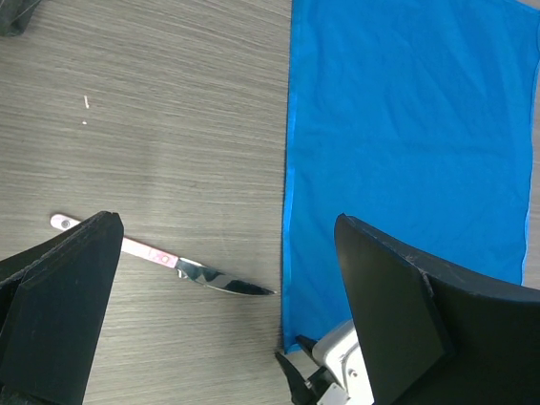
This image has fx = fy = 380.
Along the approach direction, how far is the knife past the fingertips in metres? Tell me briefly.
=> Close to 0.082m.
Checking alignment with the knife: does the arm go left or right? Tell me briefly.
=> Hmm, left.
